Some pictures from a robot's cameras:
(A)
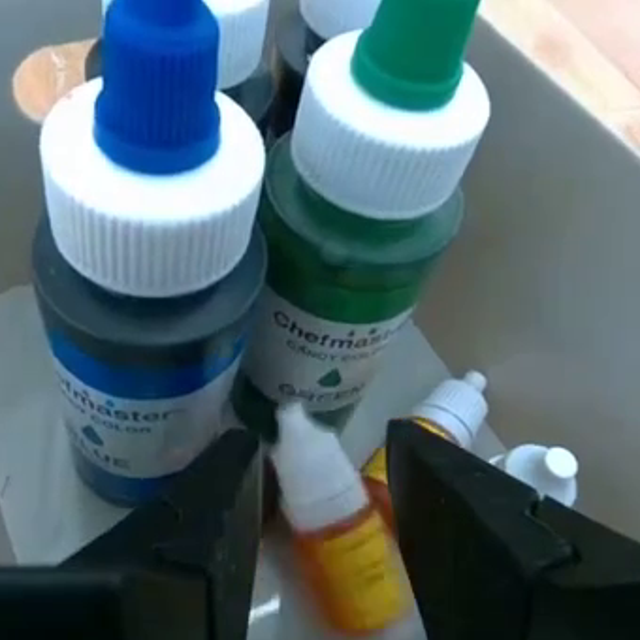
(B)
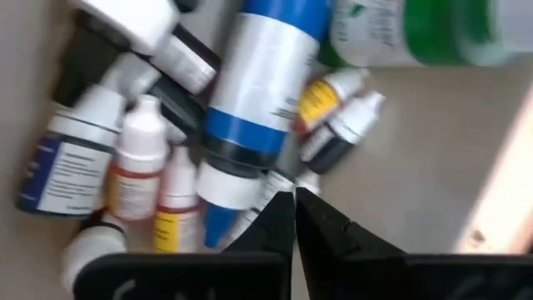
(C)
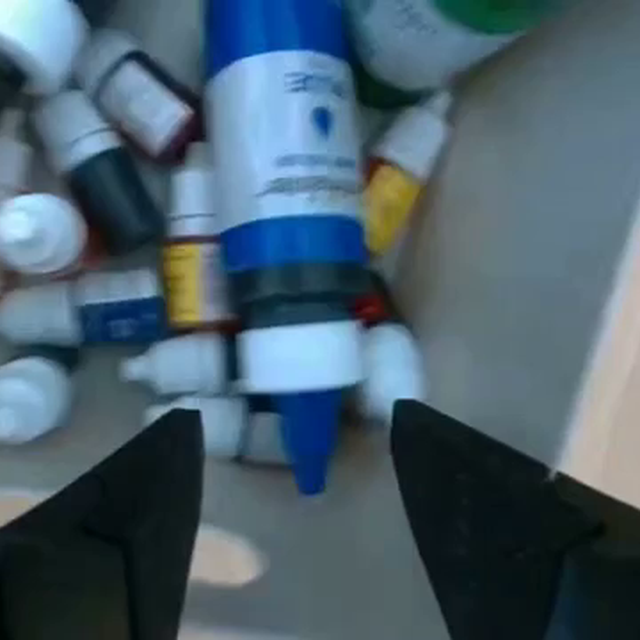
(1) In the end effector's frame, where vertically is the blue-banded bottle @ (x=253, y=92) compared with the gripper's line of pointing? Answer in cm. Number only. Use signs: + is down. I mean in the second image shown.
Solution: -4
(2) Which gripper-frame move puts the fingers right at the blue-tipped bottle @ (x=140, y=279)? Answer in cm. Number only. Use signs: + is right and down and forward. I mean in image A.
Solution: [-3, -3, -2]
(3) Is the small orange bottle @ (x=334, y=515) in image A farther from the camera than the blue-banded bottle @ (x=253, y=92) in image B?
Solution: Yes.
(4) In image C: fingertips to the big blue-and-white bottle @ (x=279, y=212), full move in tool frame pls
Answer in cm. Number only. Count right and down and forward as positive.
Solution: [+0, -3, +3]
